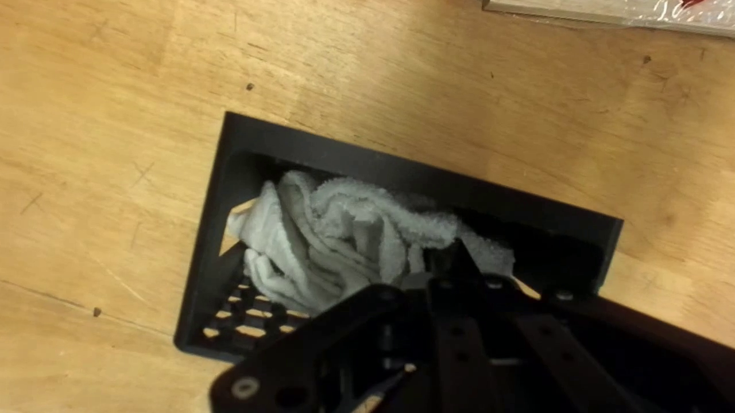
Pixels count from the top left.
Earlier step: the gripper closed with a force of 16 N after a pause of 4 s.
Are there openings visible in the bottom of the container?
Yes, there are openings visible in the bottom of the container.
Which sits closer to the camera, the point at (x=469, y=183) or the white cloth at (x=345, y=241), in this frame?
the point at (x=469, y=183)
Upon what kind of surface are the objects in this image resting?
The objects are resting on a light brown wooden surface.
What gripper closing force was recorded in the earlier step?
The recorded gripper closing force was 16 N.
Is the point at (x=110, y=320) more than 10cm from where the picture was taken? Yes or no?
yes
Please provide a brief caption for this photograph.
Crumpled white cloth in a black basket
